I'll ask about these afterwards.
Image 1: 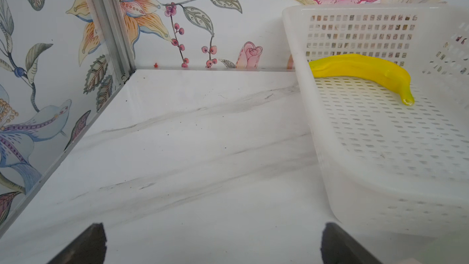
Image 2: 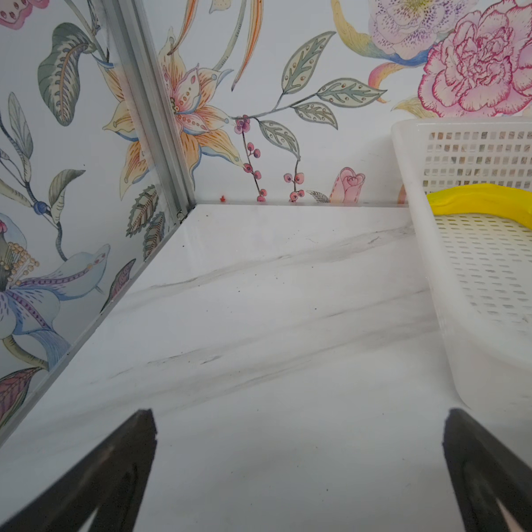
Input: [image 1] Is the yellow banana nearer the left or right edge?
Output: right
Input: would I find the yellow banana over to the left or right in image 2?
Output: right
